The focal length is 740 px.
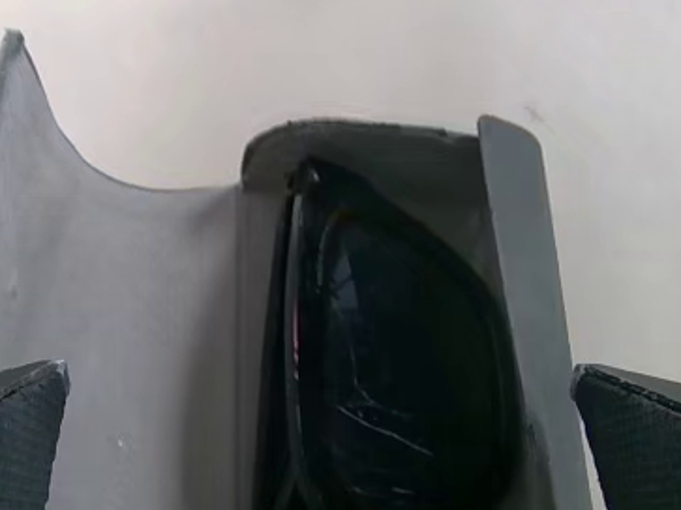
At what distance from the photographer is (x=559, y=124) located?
0.18 metres

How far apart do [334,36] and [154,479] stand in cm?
11.2

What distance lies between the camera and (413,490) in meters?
0.11

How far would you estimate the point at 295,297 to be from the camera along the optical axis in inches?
4.77

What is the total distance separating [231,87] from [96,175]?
0.04 metres

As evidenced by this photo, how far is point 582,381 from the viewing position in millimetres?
102

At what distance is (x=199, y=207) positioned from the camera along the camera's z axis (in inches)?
6.07

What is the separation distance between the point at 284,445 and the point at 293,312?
0.02 m

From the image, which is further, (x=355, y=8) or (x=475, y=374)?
(x=355, y=8)

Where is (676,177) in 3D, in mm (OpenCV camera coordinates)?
(78, -18, 185)

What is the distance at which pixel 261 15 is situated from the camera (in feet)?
0.60

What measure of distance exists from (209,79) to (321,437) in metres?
0.10

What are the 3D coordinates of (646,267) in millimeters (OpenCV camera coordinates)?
(67, 3, 172)

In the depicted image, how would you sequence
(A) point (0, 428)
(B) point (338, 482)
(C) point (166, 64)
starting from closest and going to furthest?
(A) point (0, 428)
(B) point (338, 482)
(C) point (166, 64)

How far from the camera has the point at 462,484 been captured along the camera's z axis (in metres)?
0.11

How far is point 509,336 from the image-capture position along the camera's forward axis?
12.7 centimetres

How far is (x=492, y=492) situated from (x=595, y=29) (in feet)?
0.44

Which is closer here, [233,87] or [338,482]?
[338,482]

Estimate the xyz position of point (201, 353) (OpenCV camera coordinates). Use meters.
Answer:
(-0.026, 0.019, 0.139)

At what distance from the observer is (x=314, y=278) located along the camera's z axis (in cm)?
12.3

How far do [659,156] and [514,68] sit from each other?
0.130 feet

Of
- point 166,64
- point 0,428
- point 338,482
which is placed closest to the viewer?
point 0,428

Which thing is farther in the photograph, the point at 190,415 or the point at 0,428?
the point at 190,415
